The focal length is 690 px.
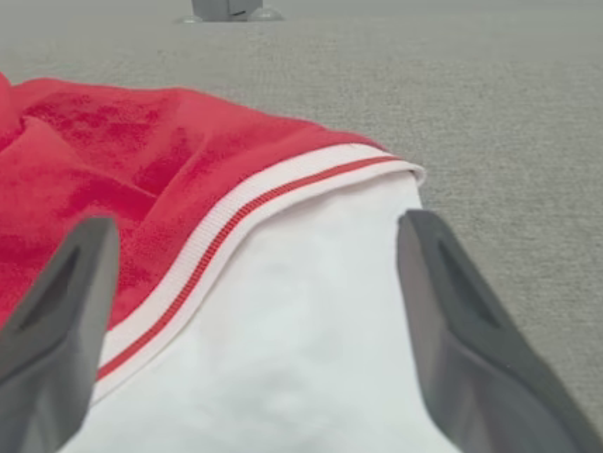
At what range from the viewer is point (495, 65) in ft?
1.030

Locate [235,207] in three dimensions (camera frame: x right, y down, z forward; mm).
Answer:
(-17, -5, 183)

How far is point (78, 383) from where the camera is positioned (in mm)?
83

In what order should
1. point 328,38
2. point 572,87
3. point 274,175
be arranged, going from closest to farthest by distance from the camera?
point 274,175 → point 572,87 → point 328,38

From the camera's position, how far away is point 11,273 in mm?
176

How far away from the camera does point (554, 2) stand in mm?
629

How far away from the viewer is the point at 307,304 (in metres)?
0.168

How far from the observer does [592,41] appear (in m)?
0.329

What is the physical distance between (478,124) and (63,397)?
0.735 ft

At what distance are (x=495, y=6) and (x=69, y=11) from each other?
40.7cm

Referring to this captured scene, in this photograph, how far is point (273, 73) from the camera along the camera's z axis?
0.317m

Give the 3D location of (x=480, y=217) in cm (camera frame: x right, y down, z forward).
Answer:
(5.7, -0.4, 23.1)

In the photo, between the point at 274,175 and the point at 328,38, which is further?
the point at 328,38

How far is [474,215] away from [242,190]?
0.085 metres

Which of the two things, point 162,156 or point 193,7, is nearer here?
point 162,156

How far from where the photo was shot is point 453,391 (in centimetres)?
8.4

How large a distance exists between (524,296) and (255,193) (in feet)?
0.269

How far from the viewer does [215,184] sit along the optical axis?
189mm

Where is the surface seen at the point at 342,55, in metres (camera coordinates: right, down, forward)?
(0.020, -0.082, 0.329)

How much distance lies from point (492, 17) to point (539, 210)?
0.164 meters

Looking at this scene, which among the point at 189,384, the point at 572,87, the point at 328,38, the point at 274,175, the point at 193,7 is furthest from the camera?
the point at 193,7
